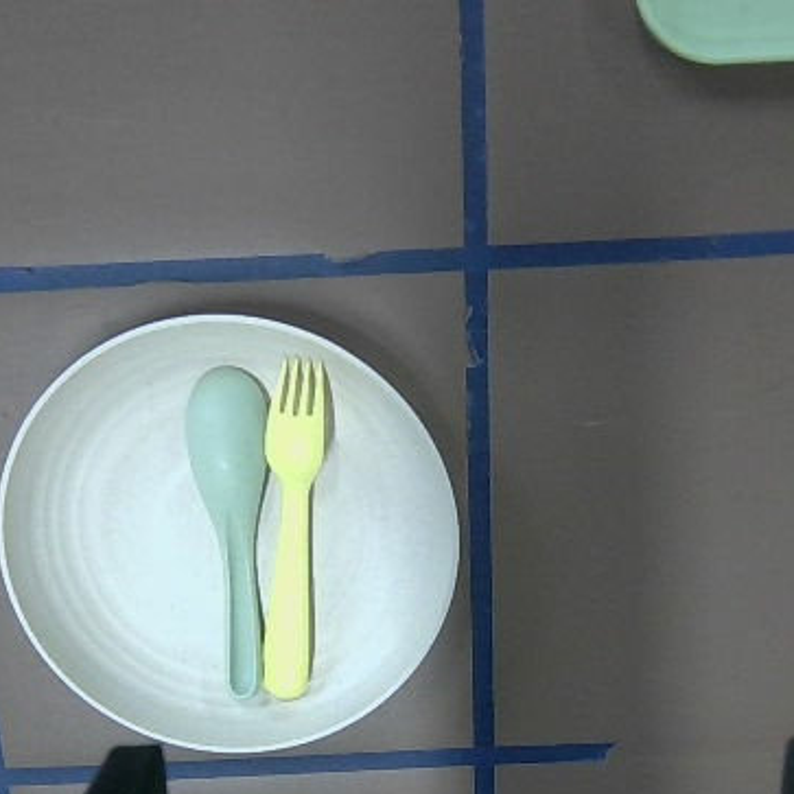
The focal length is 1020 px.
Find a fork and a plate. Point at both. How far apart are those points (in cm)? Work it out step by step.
Fork: at (296, 436), depth ~ 43.4 cm
Plate: at (106, 536), depth ~ 46.6 cm
Offset across the image ~ 10.0 cm
Depth offset = 46.6 - 43.4 = 3.2 cm
Straight-line distance = sqrt(offset across the image**2 + depth offset**2) = sqrt(10.0**2 + 3.2**2) = 10.5 cm
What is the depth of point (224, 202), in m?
0.426
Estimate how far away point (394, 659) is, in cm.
47.0
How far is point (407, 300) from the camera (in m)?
0.439
